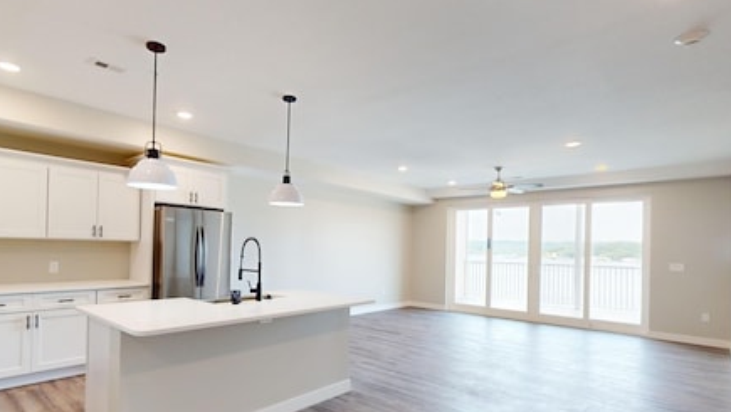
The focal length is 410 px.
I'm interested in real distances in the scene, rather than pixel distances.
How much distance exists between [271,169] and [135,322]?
358 centimetres

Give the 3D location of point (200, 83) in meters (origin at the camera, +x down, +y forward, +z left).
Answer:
(-0.97, 3.32, 1.34)

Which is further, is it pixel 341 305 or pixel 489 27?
pixel 341 305

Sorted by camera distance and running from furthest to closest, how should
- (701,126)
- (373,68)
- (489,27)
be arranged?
(701,126)
(373,68)
(489,27)

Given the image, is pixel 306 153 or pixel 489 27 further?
pixel 306 153

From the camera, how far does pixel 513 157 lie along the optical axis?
595cm

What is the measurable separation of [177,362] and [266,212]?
403 centimetres

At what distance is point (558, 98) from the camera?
3721 millimetres

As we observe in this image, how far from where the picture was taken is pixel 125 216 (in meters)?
4.31

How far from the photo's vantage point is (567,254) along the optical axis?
768cm

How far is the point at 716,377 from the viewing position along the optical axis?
4591mm

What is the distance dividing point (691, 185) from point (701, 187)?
0.12 m

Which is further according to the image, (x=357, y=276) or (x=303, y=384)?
(x=357, y=276)

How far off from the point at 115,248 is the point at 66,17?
9.67ft

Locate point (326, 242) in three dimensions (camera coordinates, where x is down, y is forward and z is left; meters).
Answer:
(0.70, 7.42, 0.73)

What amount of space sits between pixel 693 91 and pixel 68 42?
4.62 m

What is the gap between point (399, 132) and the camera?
4.76 m

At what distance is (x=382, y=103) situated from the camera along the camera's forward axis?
3.84 meters

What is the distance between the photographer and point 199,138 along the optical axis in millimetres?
4784

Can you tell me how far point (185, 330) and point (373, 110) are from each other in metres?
2.62

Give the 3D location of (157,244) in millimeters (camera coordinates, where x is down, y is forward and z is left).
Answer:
(426, 4276, 2270)

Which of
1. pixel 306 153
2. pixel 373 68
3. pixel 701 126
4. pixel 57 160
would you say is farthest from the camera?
pixel 306 153

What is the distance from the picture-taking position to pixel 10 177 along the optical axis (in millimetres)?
3554
